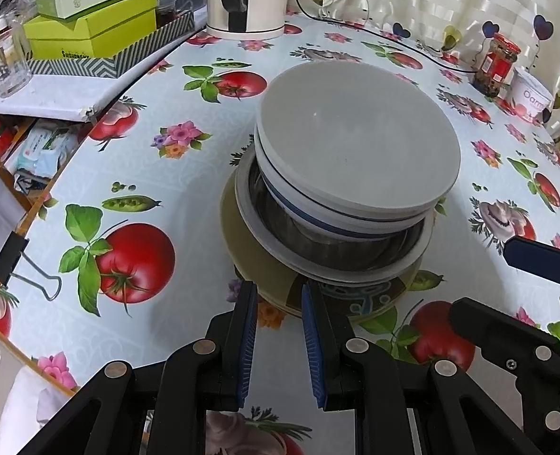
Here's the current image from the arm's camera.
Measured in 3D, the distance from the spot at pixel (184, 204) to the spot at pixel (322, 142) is 13.9 centimeters.
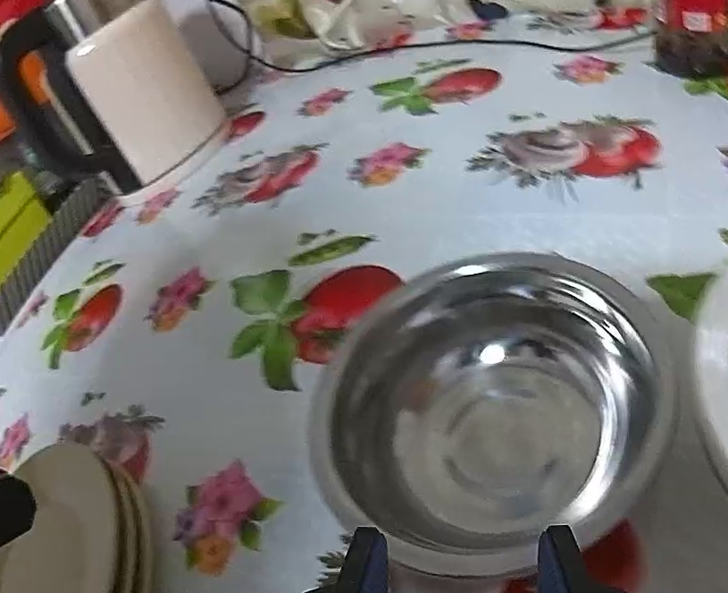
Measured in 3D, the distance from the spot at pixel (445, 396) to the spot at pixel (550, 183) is 14.9 centimeters.
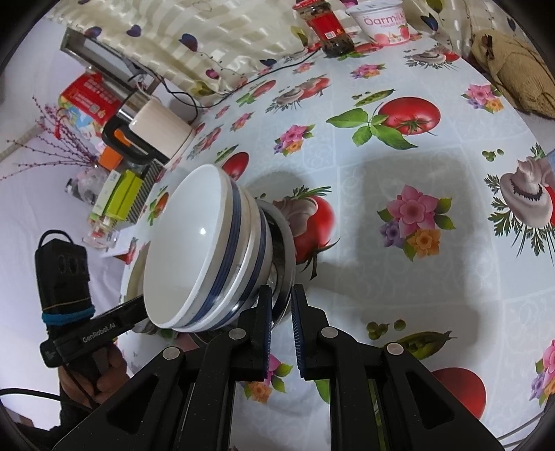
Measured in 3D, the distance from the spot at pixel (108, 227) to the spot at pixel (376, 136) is 92.9 centimeters.
